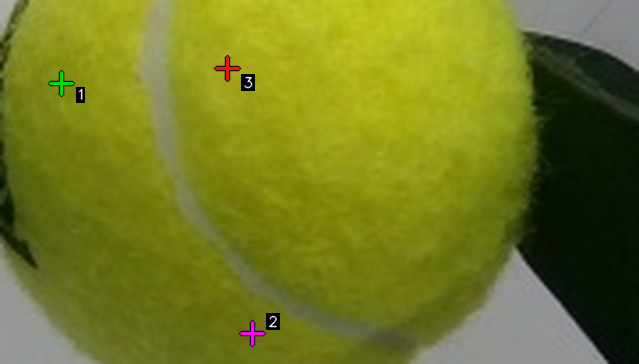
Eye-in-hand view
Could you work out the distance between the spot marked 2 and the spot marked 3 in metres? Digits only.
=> 0.029
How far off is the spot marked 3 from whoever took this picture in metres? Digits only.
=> 0.077
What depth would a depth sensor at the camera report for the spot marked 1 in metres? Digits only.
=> 0.080
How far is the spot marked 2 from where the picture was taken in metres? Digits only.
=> 0.085
